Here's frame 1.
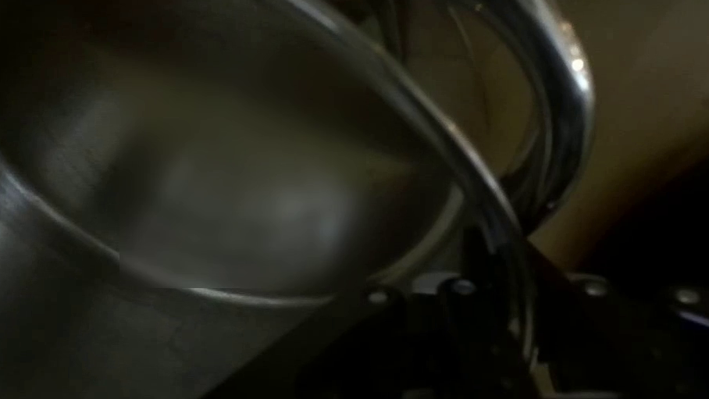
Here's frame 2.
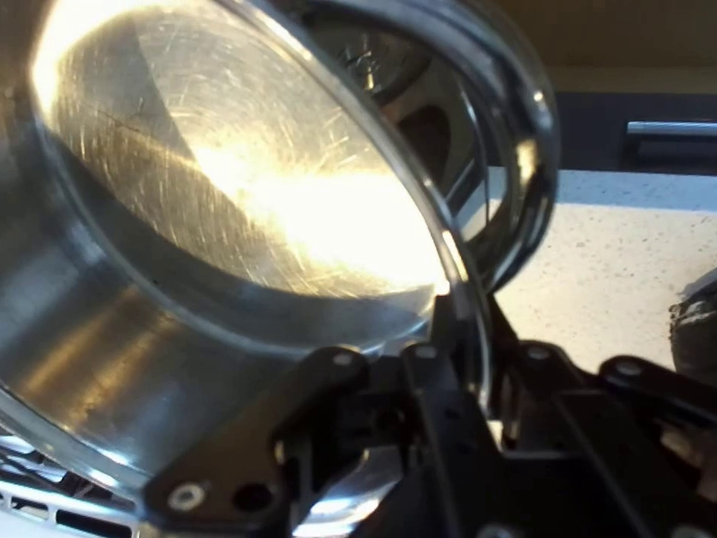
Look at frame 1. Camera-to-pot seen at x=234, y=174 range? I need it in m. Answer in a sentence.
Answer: From the lens, the pot seen at x=234, y=174 is about 0.248 meters away.
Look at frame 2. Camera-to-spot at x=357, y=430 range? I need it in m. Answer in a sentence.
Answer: Along the camera's viewing axis, the spot at x=357, y=430 is 0.120 meters out.
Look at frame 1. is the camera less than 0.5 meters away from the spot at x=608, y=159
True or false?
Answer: True.
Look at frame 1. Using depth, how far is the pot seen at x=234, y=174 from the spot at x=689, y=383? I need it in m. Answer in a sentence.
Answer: The actual distance between the pot seen at x=234, y=174 and the spot at x=689, y=383 is close to 0.195 meters.
